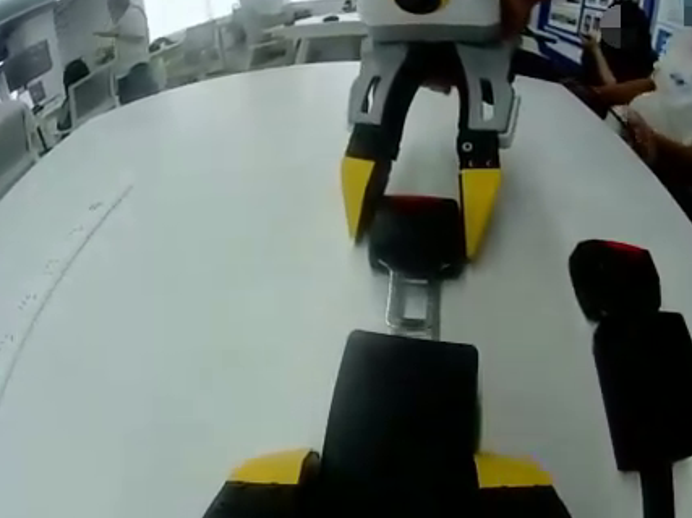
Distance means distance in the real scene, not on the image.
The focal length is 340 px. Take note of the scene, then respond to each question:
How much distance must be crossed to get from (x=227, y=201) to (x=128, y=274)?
0.093 metres

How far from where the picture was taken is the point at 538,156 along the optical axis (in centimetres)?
27.9

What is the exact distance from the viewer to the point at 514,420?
0.389 ft

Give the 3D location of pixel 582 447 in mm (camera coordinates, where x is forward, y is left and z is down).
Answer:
(103, -99, 79)

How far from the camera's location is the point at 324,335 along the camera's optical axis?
0.159 metres

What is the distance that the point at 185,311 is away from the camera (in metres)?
0.177

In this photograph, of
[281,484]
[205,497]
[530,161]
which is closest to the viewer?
[281,484]

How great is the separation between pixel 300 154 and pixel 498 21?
0.657 feet

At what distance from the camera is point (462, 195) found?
17.4 centimetres

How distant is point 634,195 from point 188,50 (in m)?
4.237

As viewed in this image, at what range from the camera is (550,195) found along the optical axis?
0.232m

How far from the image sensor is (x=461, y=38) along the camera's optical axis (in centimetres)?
16.1

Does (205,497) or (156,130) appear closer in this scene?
(205,497)

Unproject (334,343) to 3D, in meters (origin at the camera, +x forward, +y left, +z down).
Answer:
(0.155, 0.006, 0.039)

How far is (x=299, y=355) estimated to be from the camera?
152 mm

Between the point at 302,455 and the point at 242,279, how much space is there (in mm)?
119

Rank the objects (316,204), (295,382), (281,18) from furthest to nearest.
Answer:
(281,18) → (316,204) → (295,382)

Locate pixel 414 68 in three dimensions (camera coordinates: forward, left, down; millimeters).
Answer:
(195, -41, -125)

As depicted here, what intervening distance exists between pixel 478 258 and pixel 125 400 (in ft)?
0.688

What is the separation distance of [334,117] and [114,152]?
1.080 feet

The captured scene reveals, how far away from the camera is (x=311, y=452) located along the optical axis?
0.095 m

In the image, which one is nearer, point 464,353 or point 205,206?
point 464,353

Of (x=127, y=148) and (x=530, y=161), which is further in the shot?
(x=127, y=148)
